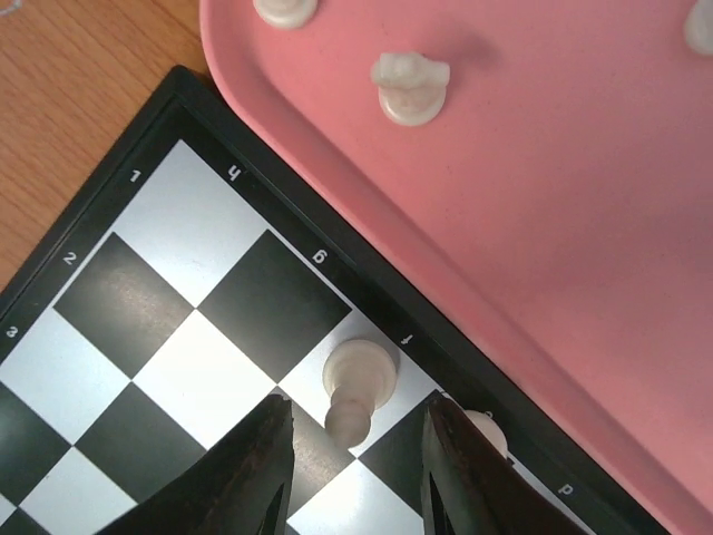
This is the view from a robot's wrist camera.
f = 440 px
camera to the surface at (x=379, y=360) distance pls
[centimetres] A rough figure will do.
approximately 11cm
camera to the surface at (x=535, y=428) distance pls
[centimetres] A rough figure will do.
approximately 12cm
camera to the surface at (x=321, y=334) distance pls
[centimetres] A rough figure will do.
approximately 12cm
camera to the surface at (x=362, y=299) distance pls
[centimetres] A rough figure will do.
approximately 12cm
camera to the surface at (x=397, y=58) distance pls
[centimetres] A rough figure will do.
approximately 9cm
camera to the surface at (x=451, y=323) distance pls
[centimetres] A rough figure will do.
approximately 12cm
